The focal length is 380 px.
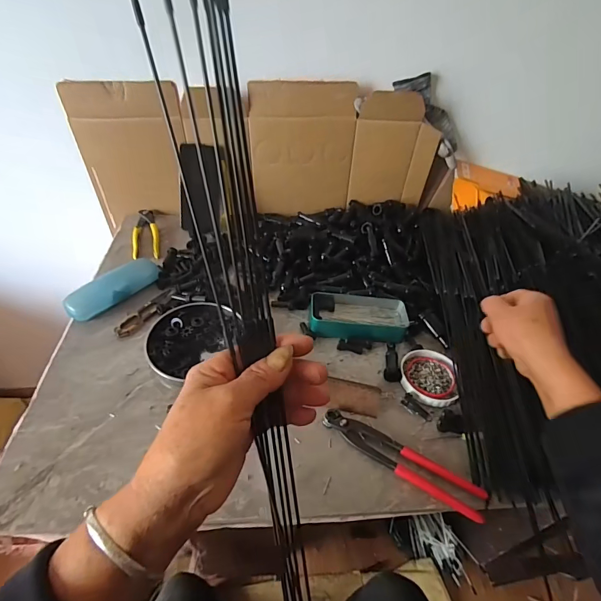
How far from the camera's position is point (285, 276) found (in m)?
0.68

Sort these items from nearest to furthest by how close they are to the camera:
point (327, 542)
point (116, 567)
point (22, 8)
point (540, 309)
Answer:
point (116, 567), point (540, 309), point (327, 542), point (22, 8)

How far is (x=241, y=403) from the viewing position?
0.23 m

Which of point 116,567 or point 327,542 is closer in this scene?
point 116,567

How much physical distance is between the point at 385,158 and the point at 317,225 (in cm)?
19.9

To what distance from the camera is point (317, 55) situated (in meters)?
1.04

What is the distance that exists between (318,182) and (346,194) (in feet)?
0.24

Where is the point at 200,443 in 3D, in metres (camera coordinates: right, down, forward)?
(-0.057, 0.081, 0.213)

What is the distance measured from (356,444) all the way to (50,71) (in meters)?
1.82

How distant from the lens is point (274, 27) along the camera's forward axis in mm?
990

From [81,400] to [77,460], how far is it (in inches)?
3.30

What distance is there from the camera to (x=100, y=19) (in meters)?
1.50

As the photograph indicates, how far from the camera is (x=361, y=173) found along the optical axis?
0.80 meters

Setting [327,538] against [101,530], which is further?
[327,538]

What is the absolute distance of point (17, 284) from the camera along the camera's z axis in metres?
1.63

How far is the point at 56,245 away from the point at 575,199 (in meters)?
1.88

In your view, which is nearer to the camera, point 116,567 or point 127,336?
point 116,567

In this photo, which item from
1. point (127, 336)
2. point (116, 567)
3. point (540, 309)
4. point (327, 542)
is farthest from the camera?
point (327, 542)

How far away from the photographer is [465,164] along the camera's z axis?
805mm

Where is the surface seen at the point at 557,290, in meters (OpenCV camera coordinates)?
(0.393, -0.015, 0.576)

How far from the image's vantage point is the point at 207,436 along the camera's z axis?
0.707 feet

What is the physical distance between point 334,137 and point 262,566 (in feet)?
3.62

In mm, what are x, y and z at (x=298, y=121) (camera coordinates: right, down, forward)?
(-3, -337, 708)
